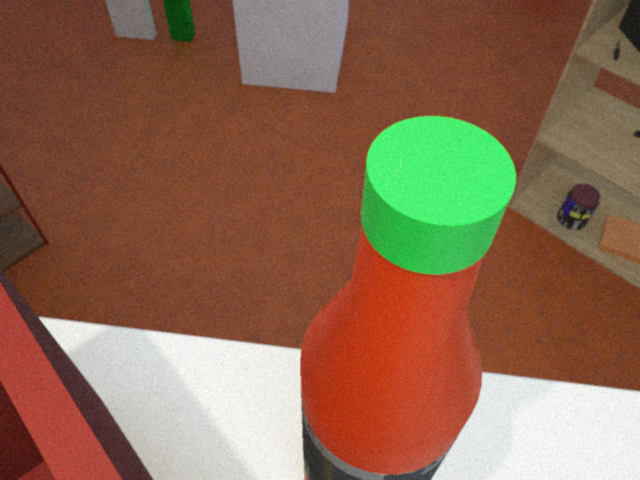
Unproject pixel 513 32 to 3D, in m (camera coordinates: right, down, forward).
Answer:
(0.665, -0.713, 2.036)

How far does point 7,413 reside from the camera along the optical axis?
26.0 centimetres

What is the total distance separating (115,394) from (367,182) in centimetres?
26.2

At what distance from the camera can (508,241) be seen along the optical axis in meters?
1.51

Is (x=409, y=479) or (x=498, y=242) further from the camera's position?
(x=498, y=242)

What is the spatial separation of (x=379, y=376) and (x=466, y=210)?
6.5cm

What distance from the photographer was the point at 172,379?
33.6 centimetres

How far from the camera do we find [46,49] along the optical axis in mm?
1949

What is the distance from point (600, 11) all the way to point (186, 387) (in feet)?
3.79

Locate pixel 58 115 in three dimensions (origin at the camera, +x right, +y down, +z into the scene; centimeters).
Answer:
(-77.9, -37.1, 176.4)

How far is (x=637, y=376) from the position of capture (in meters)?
1.30

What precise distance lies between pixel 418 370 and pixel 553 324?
132.7 centimetres

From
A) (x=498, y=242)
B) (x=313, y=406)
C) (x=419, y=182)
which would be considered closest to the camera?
(x=419, y=182)

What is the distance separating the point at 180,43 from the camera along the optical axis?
1977 millimetres

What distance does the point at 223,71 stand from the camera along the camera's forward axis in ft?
6.21

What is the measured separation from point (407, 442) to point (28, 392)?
106 millimetres

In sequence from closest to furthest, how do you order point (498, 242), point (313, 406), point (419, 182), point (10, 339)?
1. point (419, 182)
2. point (10, 339)
3. point (313, 406)
4. point (498, 242)

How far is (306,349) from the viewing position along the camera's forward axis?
191 mm

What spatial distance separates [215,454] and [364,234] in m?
0.22

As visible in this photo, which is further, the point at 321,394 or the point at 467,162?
the point at 321,394

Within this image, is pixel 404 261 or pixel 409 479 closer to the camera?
pixel 404 261

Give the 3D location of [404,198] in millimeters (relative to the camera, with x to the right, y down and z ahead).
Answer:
(16, -8, 115)

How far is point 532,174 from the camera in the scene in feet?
5.13
